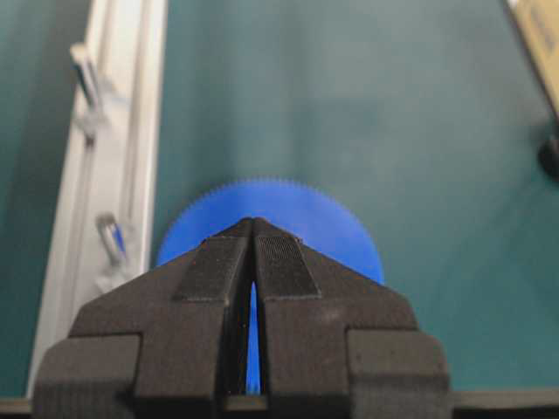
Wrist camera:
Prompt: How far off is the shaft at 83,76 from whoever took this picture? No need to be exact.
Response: Approx. 15 in.

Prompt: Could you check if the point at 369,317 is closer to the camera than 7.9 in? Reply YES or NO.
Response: YES.

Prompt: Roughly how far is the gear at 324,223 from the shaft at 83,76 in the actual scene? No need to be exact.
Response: Approx. 8 in.

